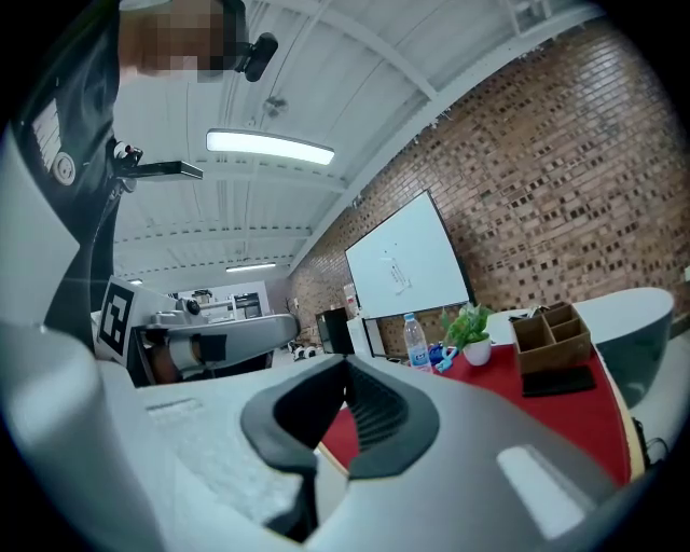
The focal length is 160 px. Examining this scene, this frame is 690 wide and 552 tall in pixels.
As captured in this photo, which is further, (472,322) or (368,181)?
(368,181)

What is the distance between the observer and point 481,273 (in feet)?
3.693

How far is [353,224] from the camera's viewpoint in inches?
94.33

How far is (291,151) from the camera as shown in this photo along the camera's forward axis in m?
1.322

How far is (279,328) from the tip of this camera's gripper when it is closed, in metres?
0.051

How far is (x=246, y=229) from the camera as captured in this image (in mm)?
2609

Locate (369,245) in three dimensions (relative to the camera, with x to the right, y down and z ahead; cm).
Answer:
(25.4, -31.5, 173.3)

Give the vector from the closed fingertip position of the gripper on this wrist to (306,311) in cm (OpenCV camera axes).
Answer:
(-106.8, 95.8, 424.1)

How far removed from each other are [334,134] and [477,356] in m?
2.368

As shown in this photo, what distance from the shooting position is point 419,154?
1401 millimetres

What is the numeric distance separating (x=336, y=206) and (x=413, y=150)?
1525 mm

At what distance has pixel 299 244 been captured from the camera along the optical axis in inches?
170.15

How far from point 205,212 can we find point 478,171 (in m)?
3.550

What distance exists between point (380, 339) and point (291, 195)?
2.613m

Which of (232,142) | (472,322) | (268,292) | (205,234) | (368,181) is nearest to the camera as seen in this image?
(472,322)

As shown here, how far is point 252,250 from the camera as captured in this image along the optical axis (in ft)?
12.543

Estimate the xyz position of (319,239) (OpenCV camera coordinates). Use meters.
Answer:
(-0.540, -0.712, 3.291)

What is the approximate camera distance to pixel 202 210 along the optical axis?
198.7 centimetres

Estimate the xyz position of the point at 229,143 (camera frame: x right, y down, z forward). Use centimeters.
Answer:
(-100.0, -111.9, 98.9)

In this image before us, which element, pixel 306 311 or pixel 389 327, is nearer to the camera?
pixel 389 327

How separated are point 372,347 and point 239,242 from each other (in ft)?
11.343

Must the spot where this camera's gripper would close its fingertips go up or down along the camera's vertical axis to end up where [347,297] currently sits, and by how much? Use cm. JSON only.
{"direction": "down", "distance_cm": 27.0}

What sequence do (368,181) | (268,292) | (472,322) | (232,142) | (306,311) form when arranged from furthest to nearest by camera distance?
(268,292) → (306,311) → (368,181) → (232,142) → (472,322)

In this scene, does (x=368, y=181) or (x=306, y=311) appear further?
(x=306, y=311)

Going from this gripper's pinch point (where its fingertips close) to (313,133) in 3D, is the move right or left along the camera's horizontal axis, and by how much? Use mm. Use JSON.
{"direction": "left", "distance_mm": 372}

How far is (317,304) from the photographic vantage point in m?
3.713

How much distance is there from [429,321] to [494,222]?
1.122 metres
